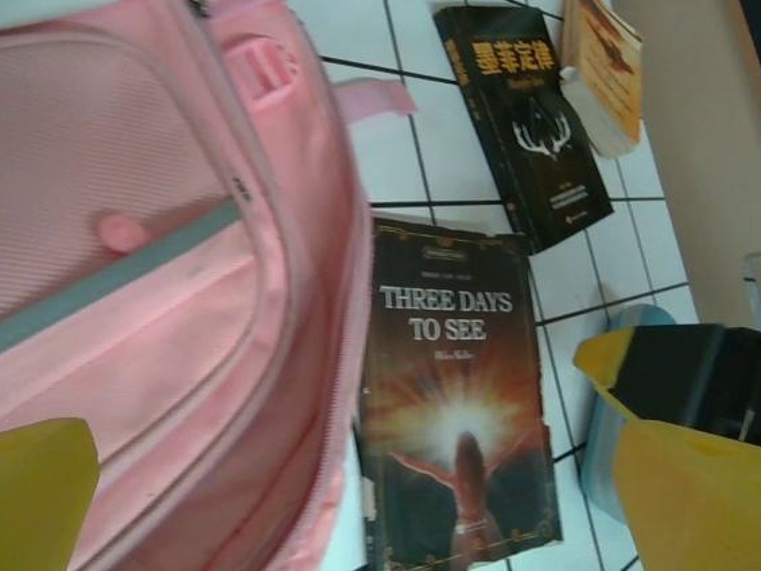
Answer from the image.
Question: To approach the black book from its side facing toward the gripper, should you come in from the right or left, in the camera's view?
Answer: Left

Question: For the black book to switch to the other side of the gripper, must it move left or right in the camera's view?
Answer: Left

